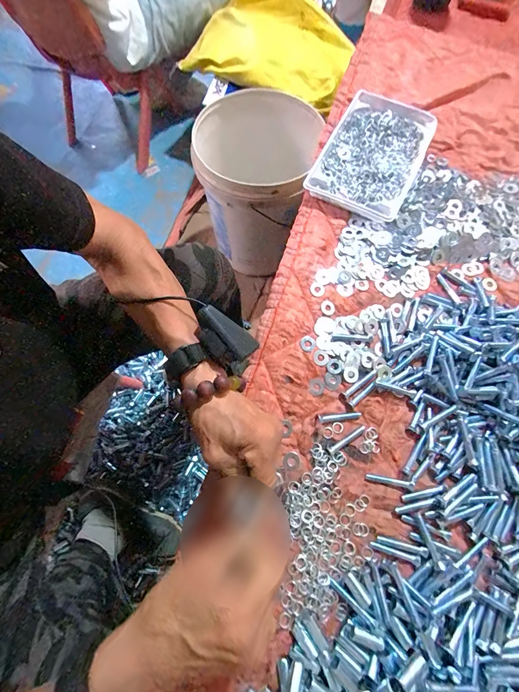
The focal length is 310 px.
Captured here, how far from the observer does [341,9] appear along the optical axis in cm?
101.7

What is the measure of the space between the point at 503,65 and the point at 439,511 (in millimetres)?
729

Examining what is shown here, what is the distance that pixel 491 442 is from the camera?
37.8cm

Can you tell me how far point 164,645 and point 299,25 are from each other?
113.8cm

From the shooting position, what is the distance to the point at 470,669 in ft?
0.99

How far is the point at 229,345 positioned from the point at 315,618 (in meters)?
0.32

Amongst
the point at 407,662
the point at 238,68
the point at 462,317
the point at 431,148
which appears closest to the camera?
the point at 407,662

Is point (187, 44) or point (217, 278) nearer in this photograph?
point (217, 278)

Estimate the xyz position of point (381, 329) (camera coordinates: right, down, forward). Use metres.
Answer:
(0.174, -0.023, 0.435)

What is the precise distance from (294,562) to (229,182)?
2.160 ft

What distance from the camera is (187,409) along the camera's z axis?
30.6 centimetres

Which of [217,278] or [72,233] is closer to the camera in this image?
[72,233]

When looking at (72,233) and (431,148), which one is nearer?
(72,233)

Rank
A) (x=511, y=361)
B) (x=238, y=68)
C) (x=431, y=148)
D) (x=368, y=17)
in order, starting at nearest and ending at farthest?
(x=511, y=361) → (x=431, y=148) → (x=368, y=17) → (x=238, y=68)

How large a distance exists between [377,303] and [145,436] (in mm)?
617

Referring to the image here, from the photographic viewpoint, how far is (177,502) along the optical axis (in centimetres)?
71.1

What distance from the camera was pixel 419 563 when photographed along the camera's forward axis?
1.148 feet

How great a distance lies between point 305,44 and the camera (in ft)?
2.45

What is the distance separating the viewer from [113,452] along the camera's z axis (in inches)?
28.77

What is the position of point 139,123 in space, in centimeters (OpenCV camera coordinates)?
(-39.0, -72.2, 99.1)

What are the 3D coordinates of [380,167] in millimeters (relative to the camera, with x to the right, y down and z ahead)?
(201, -297, 508)

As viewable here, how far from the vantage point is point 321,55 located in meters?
0.72

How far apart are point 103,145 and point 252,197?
863mm
